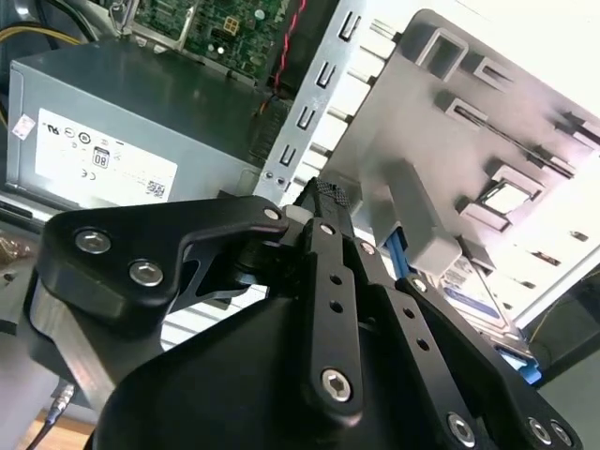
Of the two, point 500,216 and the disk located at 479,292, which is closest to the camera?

The disk located at 479,292

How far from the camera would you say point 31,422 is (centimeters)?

38.9 cm

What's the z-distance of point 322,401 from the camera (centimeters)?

6.1 cm

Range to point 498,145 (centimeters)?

35.2 cm

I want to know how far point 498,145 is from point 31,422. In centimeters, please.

55.4 cm

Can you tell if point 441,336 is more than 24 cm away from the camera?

No

